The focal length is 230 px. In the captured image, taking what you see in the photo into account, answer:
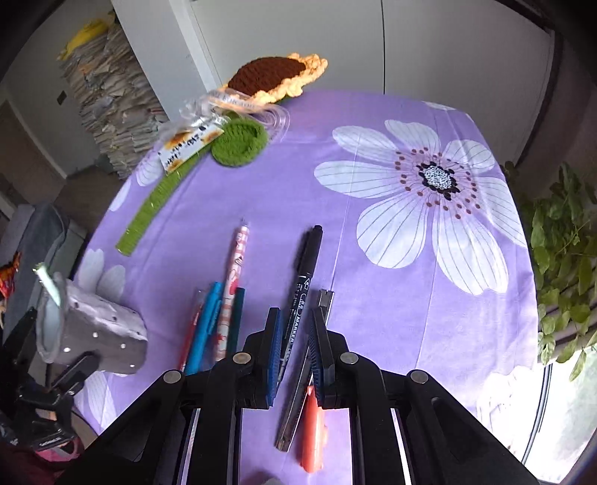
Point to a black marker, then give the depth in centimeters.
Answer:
(304, 287), 16.9 centimeters

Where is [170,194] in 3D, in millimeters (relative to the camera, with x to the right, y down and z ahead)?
(-160, -76, 254)

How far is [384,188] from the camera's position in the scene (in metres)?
0.21

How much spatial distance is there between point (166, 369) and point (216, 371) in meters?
0.14

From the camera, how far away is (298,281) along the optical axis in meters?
0.17

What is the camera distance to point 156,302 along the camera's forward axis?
191 millimetres

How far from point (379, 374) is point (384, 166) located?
0.21 metres

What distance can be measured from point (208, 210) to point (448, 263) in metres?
0.24

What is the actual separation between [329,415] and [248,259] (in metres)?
0.14

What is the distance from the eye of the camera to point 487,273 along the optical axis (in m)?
0.15

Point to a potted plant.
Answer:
(563, 261)

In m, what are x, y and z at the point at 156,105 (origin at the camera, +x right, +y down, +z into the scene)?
(-0.612, -0.652, 0.701)

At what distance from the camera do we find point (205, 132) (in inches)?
10.22

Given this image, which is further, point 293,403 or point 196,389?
point 293,403

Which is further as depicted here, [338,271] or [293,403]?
[338,271]

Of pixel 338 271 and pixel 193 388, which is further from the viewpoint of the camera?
pixel 338 271

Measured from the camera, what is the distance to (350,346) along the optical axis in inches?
5.84

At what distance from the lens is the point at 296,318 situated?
16.1 centimetres

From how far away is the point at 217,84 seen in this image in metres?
0.58
